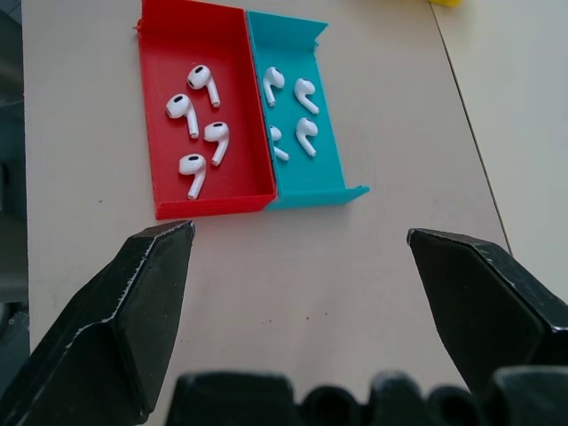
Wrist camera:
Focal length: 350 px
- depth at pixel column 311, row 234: 10.3 inches
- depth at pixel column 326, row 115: 11.7 inches
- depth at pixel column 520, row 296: 2.5 inches
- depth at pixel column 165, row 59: 10.2 inches
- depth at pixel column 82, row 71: 9.2 inches
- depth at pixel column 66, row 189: 8.3 inches
